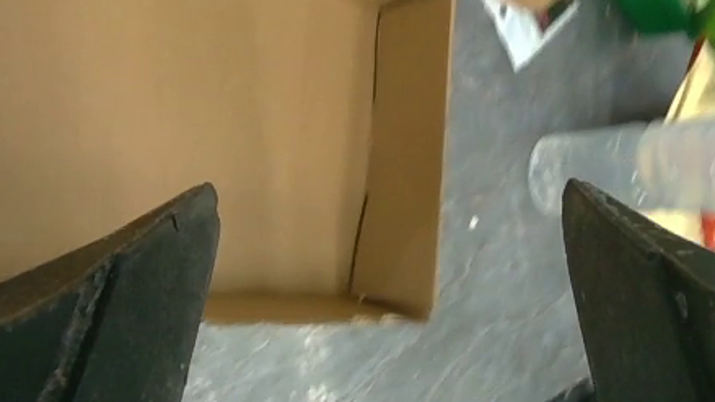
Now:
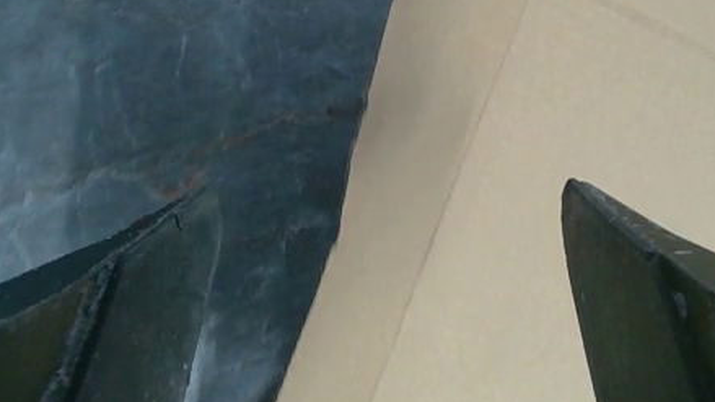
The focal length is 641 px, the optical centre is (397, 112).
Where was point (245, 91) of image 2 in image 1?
out of view
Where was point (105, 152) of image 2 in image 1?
out of view
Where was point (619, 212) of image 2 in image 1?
on the gripper
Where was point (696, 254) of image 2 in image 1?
on the gripper
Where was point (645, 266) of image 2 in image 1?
on the gripper
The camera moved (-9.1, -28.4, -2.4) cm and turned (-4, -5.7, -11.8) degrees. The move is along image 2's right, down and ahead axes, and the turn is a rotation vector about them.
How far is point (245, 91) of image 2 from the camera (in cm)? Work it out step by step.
Same point in image 1: out of view, so can't triangulate
Estimated depth ≈ 25.1 cm
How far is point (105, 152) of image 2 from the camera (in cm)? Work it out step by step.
Same point in image 1: out of view, so can't triangulate
Estimated depth ≈ 22.1 cm
